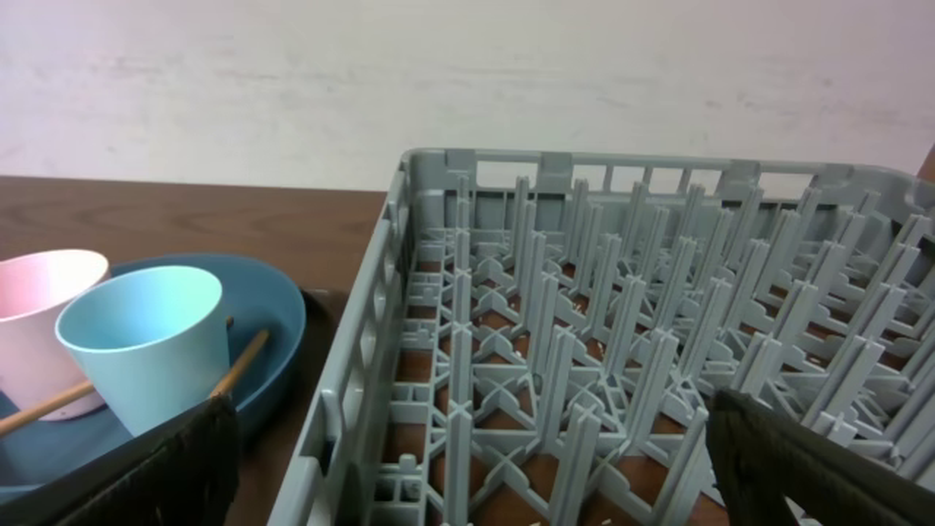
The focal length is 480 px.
distance gripper fingertips→the light-blue cup @ 140,329 in centimeters? Leave out the unit.
26.9
What's the lateral misalignment of the pink cup @ 44,276 relative to the jaws in centimeters? Leave out the unit. Positive means right.
-26.2
Tool tip moves 50 cm along its heading. Still short of the pink cup @ 44,276 afterwards?
no
